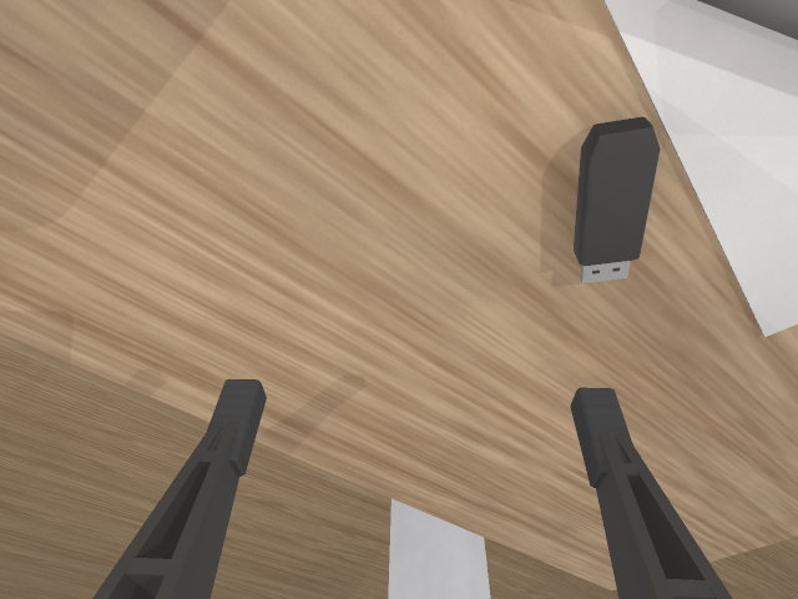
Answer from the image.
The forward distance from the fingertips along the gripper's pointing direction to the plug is five centimetres.
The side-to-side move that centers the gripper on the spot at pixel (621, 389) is nine centimetres right.
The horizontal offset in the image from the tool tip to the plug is five centimetres right.
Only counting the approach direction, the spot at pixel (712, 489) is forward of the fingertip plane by six centimetres.
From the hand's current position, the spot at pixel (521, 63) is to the right.
